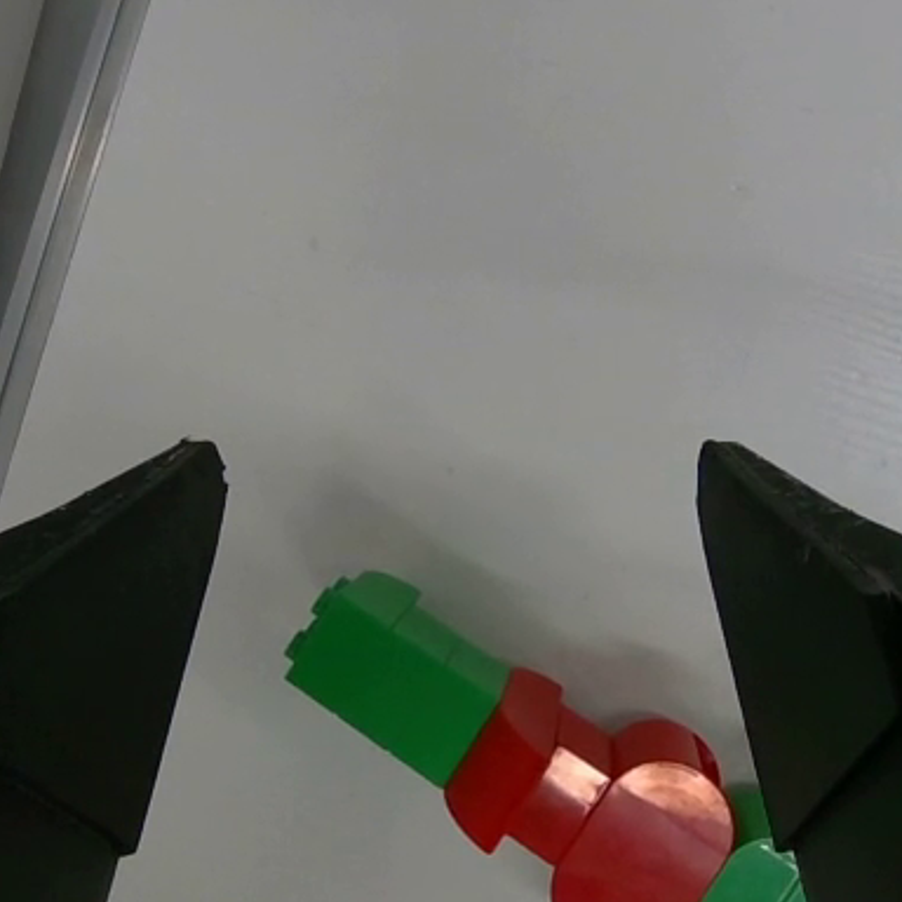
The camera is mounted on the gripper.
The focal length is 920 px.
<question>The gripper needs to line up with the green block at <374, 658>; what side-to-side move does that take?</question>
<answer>Left 2.8 centimeters</answer>
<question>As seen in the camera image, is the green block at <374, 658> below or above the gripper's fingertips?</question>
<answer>Below</answer>
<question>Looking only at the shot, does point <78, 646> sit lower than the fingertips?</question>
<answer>Yes</answer>
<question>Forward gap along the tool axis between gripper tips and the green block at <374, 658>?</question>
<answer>2.2 centimeters</answer>
